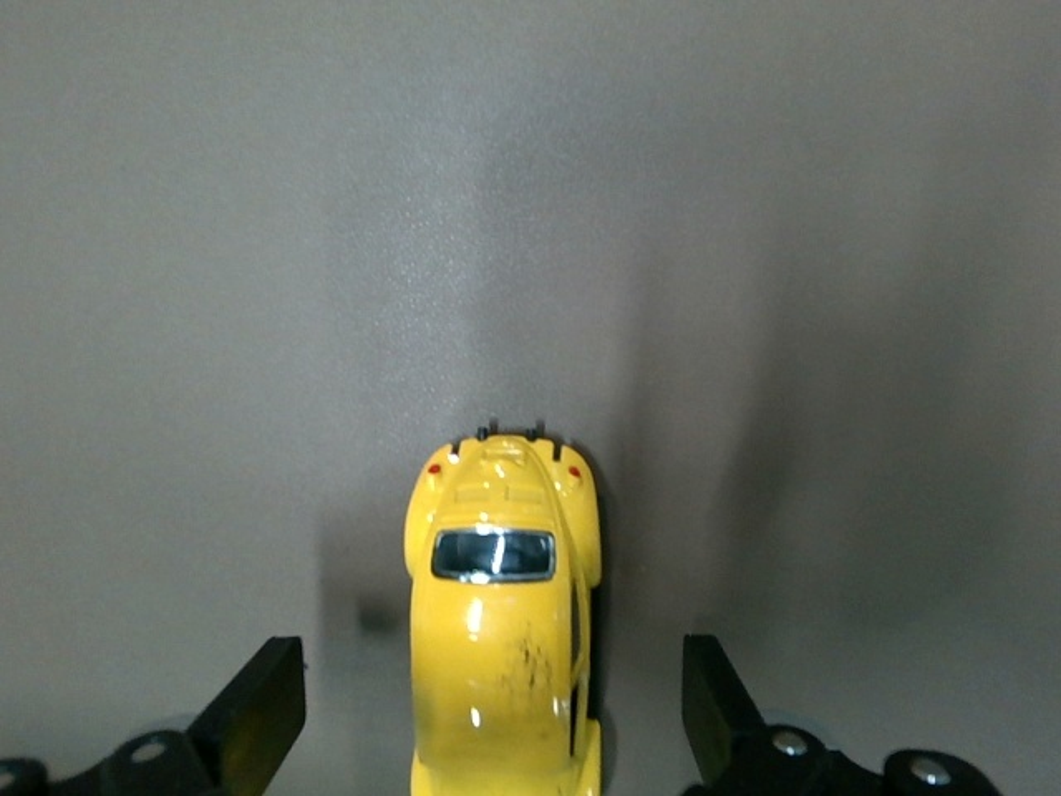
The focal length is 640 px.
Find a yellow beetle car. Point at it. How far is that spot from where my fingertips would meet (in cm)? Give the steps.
Where the fingertips would meet: pixel (495, 648), depth ~ 16.4 cm
Yellow beetle car: pixel (503, 526), depth ~ 13.2 cm
Forward = object depth - fingertip depth = 13.2 - 16.4 = -3.2 cm
Right of the fingertips ~ 0.4 cm
Down from the fingertips ~ -3.7 cm
Total distance = sqrt(forward**2 + right**2 + down**2) = sqrt((-3.2)**2 + 0.4**2 + (-3.7)**2) = 4.9 cm
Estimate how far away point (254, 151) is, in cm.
15.5
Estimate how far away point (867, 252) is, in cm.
14.6
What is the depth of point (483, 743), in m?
0.130
